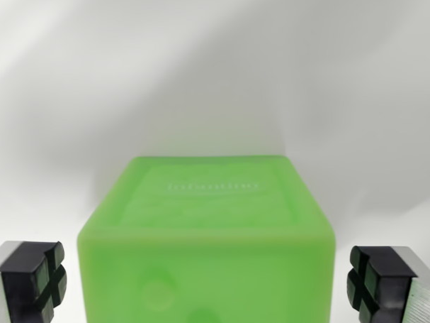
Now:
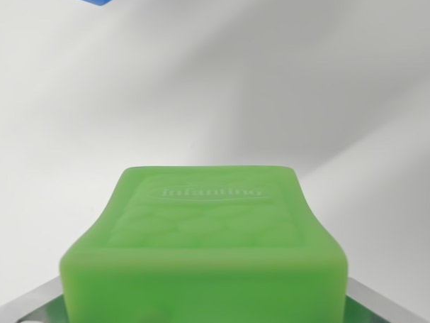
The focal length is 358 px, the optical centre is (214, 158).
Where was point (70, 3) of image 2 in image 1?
out of view
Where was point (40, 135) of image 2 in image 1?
out of view
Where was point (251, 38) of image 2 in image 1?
[258, 12]
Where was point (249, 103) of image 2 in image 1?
[257, 118]
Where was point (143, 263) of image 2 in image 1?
moved
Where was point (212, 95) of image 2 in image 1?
[196, 107]
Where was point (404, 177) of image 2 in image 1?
out of view
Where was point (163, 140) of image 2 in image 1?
hidden
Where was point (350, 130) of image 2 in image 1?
[418, 159]
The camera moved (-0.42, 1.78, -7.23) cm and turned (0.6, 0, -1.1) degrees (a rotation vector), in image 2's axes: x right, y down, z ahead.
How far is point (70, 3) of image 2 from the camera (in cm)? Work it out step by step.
In image 1: out of view, so can't triangulate
Depth by eye: about 17.8 cm
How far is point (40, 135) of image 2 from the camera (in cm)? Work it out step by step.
In image 1: out of view, so can't triangulate
Depth by eye: about 19.8 cm
